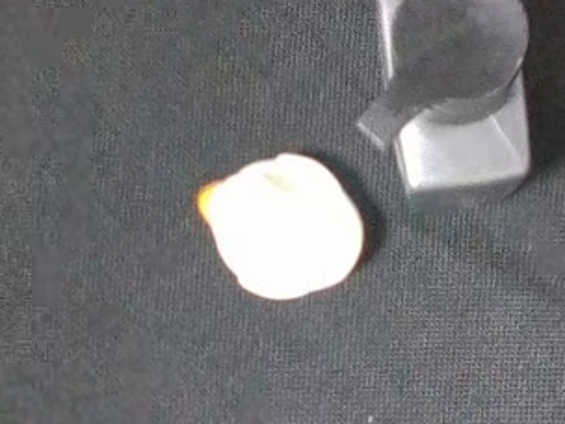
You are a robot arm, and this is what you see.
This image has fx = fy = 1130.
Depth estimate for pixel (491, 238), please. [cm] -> 38.6cm from the camera.
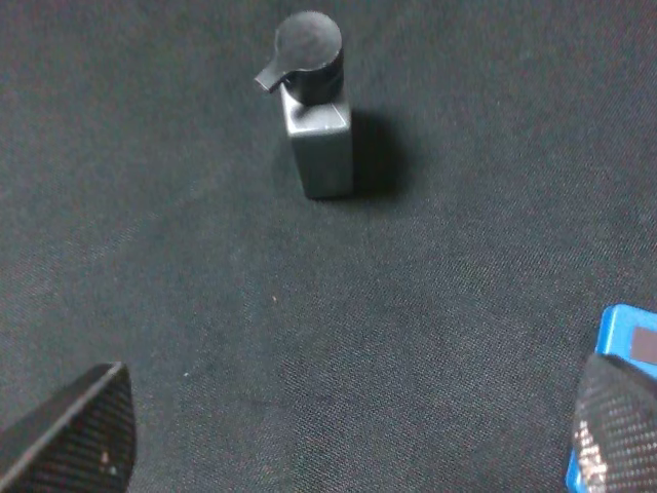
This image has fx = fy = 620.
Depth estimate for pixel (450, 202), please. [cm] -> 40.2cm from the camera.
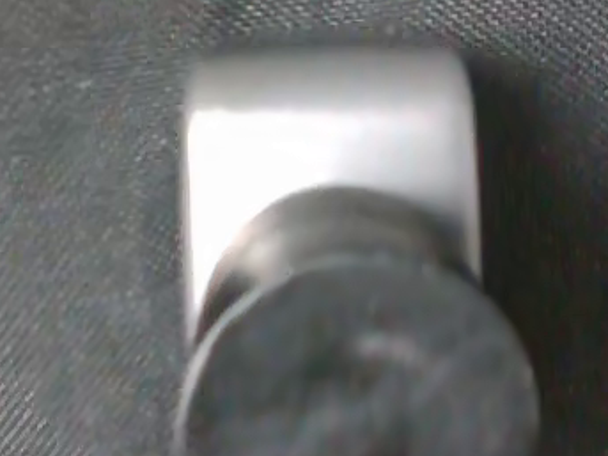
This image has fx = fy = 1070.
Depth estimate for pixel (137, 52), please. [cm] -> 21.8cm from the camera.
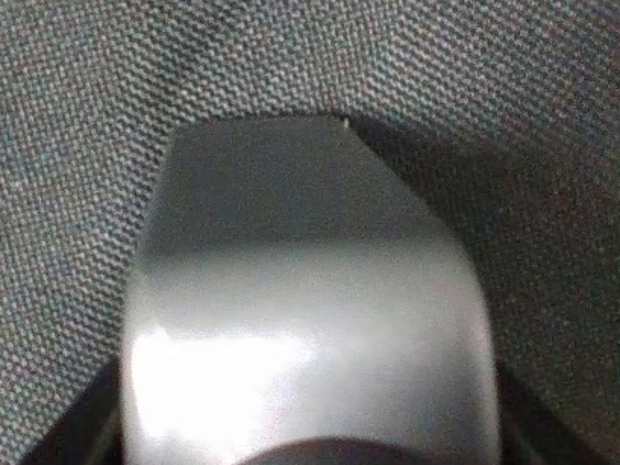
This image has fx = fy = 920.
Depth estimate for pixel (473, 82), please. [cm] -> 17.9cm from the camera.
